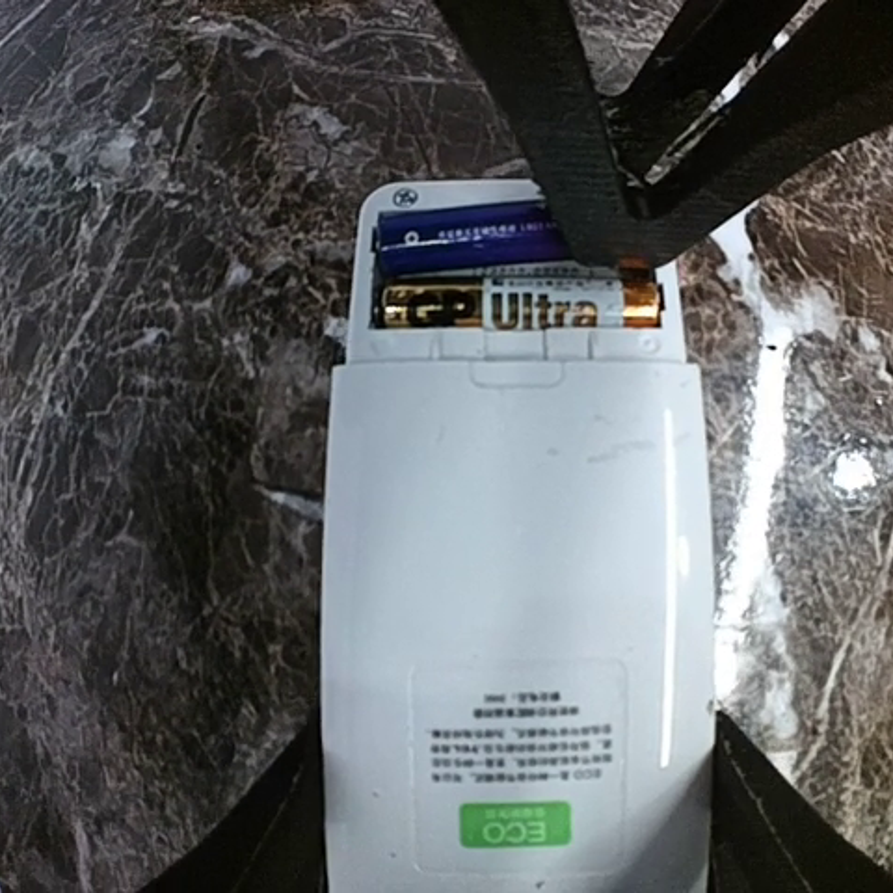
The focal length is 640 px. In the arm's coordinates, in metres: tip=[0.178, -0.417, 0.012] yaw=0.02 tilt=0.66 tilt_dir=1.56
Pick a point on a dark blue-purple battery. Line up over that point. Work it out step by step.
Dark blue-purple battery: at (438, 240)
Where the gripper would land: (514, 787)
Error right in the picture ≈ -0.010 m
Error up in the picture ≈ 0.086 m
Picture right, in the arm's axes = (cos(yaw), sin(yaw)) = (cos(0.02), sin(0.02)) = (1.000, 0.020)
Picture up, in the arm's axes = (-sin(yaw), cos(yaw)) = (-0.020, 1.000)
Move = error right * picture right + error up * picture up = -0.010 * (1.000, 0.020) + 0.086 * (-0.020, 1.000) = (-0.012, 0.086) m
Target = tip + move = (0.178, -0.417) + (-0.012, 0.086) = (0.166, -0.331) m
Length of the move = sqrt((-0.012)^2 + 0.086^2) = 0.087 m
Already lined up (within 0.02 m)? 0.087 >= 0.02, so no
